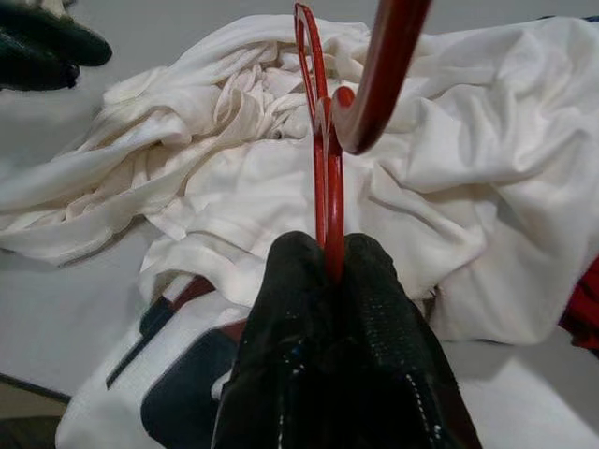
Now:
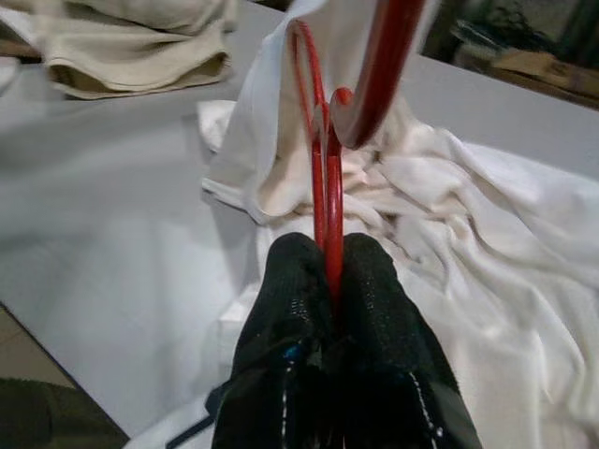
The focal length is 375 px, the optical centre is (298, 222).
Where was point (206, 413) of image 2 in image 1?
[140, 336]
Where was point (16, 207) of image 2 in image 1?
out of view
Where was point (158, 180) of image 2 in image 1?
[35, 161]
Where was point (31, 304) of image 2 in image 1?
out of view
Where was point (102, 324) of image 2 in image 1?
[8, 309]
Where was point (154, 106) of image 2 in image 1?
[10, 97]
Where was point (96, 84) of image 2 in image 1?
out of view
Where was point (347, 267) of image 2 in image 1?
on the gripper
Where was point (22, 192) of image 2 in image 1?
out of view
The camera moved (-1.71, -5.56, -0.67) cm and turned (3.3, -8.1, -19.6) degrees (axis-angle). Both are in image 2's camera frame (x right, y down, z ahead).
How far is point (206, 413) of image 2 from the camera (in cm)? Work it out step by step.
In image 1: (140, 336)
Lens distortion: small
Without the rotation = (140, 336) rotated by (-3.3, 8.1, 19.6) degrees = (166, 304)
Shift in y = 304 - 413 = -109 px
Pixels from centre = 304 - 222 = 82 px
Depth = (focal length × move down - pixels from centre × move ahead) / shift = (375 × (-5.56) - 82 × (-0.67)) / (-109) = (-2085 - (-54.94)) / (-109) = -2030.06 / (-109) = 18.6 cm
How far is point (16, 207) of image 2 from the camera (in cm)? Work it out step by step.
In image 1: out of view, so can't triangulate
Depth ≈ 30.4 cm
